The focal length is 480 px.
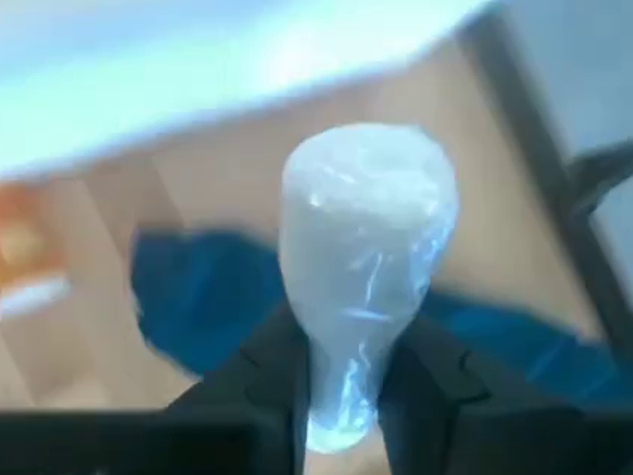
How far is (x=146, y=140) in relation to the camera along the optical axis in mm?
317

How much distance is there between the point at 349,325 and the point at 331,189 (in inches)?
0.92

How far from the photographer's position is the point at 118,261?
31.5 centimetres

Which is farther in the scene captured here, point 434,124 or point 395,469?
point 434,124

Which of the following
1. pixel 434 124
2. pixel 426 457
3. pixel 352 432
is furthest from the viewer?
pixel 434 124

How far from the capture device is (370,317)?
0.08m

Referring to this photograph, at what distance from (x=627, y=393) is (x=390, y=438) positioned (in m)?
0.27

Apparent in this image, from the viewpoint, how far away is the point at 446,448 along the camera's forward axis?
6.5cm

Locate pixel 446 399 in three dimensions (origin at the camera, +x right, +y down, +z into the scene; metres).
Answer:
(0.017, 0.021, 0.064)

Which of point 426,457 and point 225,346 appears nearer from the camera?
point 426,457

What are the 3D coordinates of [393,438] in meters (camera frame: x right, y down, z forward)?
(0.013, 0.035, 0.085)

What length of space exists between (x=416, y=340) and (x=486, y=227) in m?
0.30

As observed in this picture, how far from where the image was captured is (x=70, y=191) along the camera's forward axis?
0.31 m

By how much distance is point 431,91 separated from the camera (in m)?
0.35

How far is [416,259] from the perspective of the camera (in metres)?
0.07

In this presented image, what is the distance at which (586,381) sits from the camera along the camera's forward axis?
0.29 metres

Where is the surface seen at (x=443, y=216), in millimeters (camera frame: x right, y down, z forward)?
(19, -3, 75)

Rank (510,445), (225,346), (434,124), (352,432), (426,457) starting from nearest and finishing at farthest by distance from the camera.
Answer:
(510,445)
(426,457)
(352,432)
(225,346)
(434,124)

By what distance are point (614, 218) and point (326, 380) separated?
15.71 inches

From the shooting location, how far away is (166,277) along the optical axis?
0.915ft

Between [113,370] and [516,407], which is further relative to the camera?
[113,370]

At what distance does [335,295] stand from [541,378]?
0.26 m
